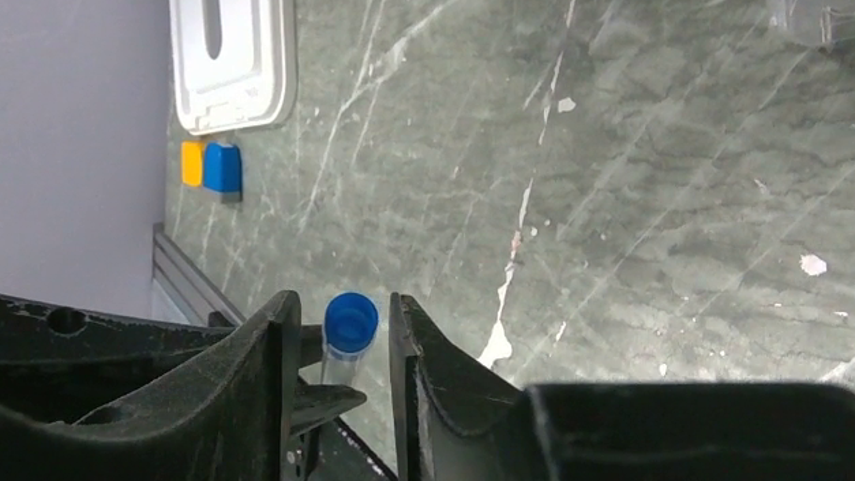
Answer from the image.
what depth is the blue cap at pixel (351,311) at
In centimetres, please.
14.3 centimetres
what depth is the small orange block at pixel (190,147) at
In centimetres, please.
57.2 centimetres
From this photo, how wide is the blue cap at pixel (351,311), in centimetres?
1.3 centimetres
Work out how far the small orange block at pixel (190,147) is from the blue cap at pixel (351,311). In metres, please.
0.472 metres
